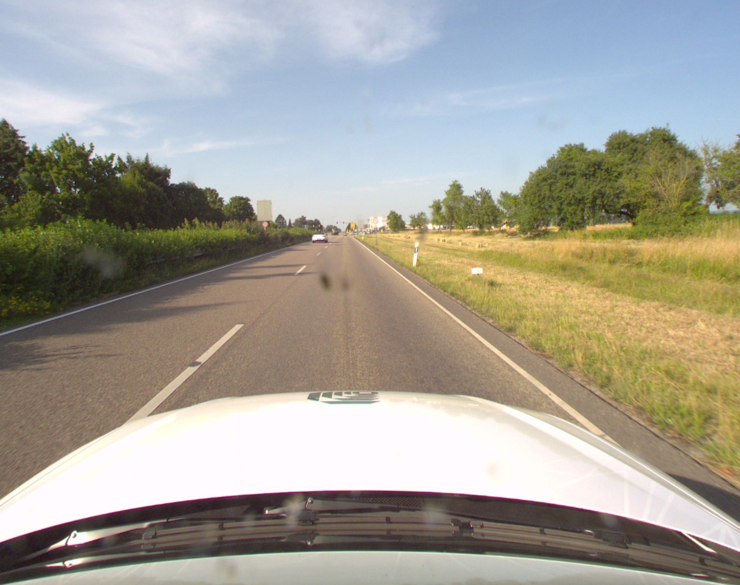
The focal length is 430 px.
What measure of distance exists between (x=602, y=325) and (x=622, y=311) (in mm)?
2042

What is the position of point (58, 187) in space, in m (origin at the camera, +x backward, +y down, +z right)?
(-40.62, -10.45, -31.88)

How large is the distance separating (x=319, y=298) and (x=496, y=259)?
1369 cm

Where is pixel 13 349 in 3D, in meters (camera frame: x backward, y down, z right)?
(-5.63, 0.76, -4.81)

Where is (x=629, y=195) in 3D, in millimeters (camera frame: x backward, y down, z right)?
(-40756, -8954, 23582)

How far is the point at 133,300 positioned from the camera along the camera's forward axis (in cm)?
968

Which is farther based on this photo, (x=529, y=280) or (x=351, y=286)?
(x=529, y=280)

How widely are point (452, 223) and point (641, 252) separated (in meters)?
65.5

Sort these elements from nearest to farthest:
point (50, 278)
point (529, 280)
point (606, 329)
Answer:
point (606, 329) → point (50, 278) → point (529, 280)

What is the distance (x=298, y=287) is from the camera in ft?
38.3

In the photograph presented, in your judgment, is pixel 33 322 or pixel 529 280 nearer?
pixel 33 322

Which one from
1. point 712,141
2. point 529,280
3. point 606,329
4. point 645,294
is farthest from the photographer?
point 712,141

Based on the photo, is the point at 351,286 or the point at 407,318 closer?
the point at 407,318

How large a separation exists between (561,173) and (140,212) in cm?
4664

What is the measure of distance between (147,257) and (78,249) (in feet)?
11.3

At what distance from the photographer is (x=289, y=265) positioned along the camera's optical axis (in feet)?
63.6

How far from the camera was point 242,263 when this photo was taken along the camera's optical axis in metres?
20.4

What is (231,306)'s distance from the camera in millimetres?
8795

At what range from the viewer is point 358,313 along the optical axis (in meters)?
8.08

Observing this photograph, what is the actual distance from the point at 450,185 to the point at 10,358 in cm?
7809

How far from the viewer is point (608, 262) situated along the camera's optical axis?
1648 cm

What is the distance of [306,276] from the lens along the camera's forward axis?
47.5 ft

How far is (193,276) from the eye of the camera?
1480 centimetres
